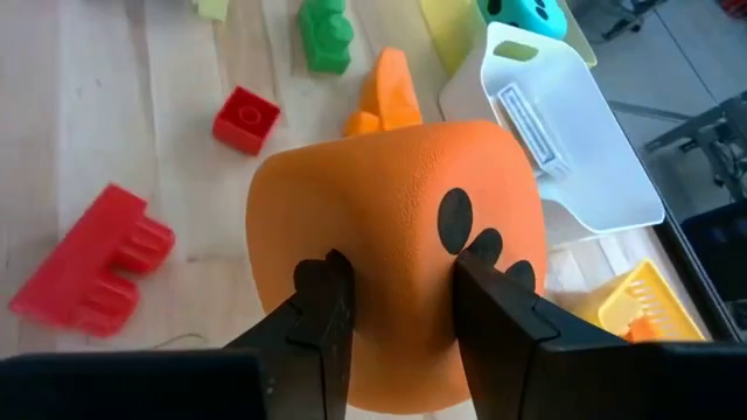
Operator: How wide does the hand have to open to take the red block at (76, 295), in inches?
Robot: Approx. 1.6in
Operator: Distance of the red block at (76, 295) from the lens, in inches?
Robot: Approx. 6.2in
